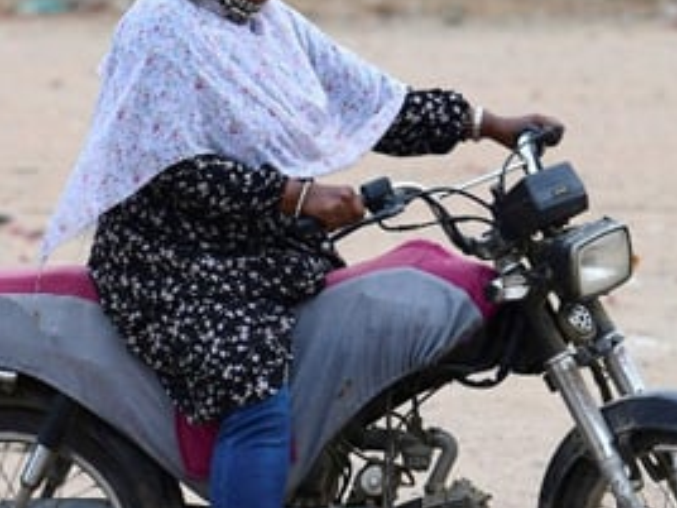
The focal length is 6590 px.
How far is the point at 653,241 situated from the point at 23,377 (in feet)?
42.4

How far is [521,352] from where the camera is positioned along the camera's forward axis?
11.0m

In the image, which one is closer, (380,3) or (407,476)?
(407,476)

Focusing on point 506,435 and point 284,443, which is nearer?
point 284,443

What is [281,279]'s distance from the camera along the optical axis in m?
10.9

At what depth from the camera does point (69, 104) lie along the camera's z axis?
3420cm

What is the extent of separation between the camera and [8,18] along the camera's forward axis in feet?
160

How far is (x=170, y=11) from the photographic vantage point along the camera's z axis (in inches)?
420

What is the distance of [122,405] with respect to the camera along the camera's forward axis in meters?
11.0

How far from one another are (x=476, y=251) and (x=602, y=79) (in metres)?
25.3

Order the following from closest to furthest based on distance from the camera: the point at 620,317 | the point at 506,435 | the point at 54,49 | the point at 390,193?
the point at 390,193 < the point at 506,435 < the point at 620,317 < the point at 54,49

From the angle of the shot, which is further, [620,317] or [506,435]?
[620,317]

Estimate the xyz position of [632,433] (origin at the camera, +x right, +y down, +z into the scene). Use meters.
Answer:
(0.48, 0.29, 10.83)

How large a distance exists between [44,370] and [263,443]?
0.46 meters

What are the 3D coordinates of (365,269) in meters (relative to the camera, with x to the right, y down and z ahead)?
(0.04, 0.03, 11.02)

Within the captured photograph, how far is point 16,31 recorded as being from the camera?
46.1 metres

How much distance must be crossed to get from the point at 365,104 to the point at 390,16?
121 ft

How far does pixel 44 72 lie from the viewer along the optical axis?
1509 inches

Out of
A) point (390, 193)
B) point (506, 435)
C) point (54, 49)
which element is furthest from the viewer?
point (54, 49)

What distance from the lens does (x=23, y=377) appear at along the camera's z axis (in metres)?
11.1

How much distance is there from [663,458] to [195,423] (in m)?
0.77

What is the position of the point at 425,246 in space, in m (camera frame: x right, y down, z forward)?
(0.15, -0.01, 11.09)

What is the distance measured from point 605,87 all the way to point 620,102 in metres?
1.63
